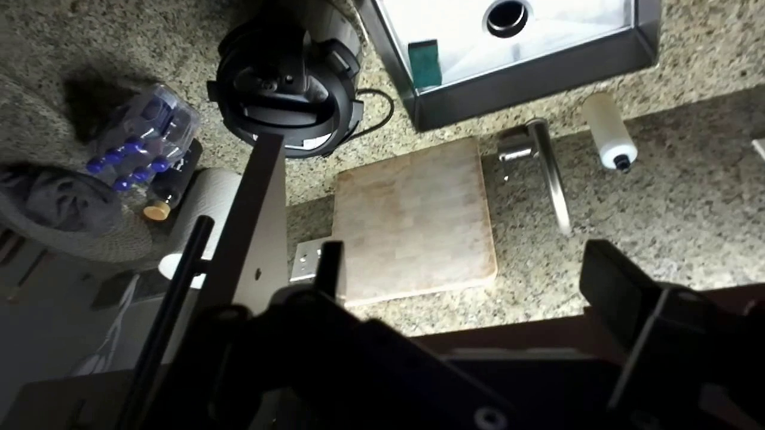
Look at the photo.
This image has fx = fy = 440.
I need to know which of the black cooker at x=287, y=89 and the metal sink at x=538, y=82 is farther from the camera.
metal sink

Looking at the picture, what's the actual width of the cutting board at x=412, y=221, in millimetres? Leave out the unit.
375

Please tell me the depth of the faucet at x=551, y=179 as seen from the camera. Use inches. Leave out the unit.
28.9

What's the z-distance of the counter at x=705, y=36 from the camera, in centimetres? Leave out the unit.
85.9

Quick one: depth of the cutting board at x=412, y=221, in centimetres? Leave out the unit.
99.8

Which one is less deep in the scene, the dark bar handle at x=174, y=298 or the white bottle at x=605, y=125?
dark bar handle

